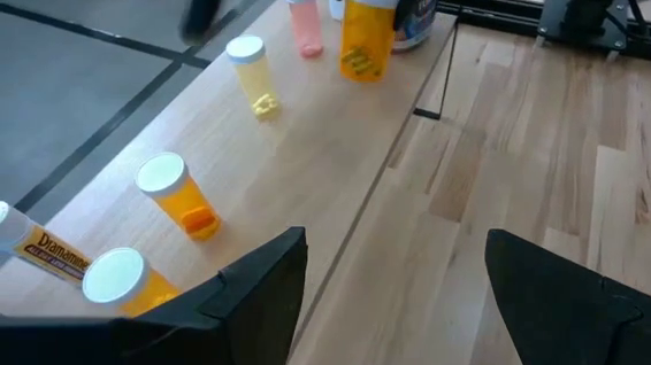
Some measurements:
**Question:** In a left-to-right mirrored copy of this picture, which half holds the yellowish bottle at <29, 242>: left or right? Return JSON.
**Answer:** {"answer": "right"}

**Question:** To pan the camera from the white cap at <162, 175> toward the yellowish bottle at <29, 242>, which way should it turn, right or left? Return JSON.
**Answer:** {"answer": "left"}

